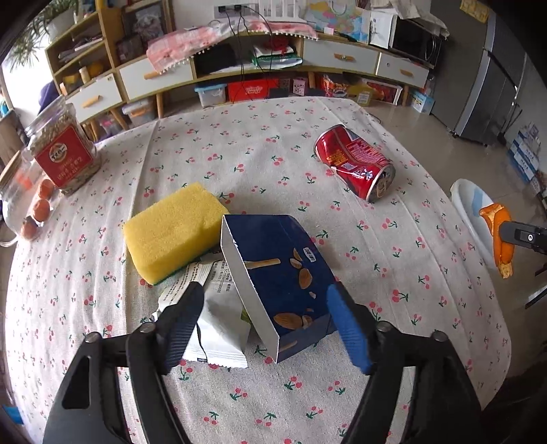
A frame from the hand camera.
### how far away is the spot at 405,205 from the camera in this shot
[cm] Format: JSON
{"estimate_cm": 20.2}

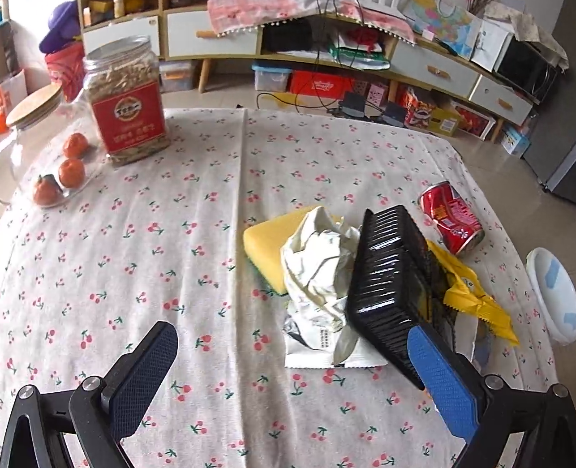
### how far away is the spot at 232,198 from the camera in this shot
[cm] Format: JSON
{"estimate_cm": 28.1}

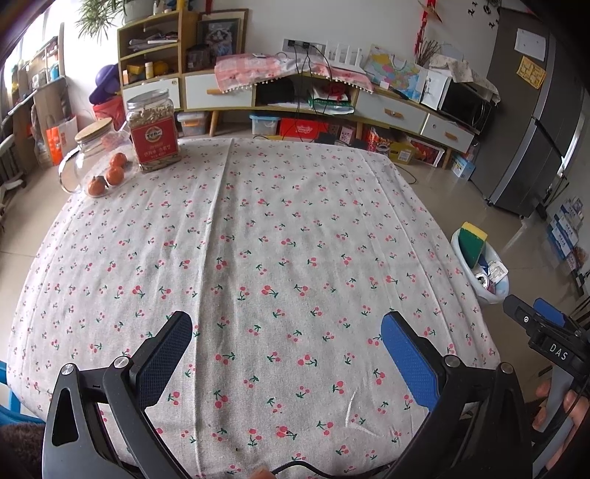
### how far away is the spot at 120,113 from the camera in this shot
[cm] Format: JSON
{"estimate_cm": 87.9}

